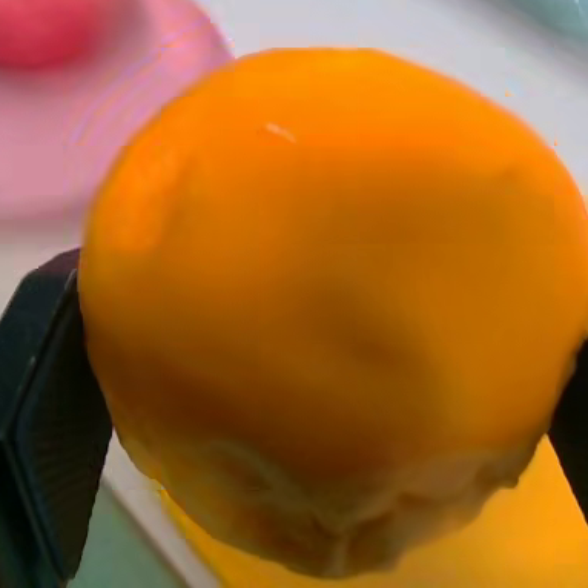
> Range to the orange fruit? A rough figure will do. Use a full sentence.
The estimated depth of the orange fruit from the camera is 58 mm.
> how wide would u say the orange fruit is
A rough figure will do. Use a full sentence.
The width of the orange fruit is 56 mm.
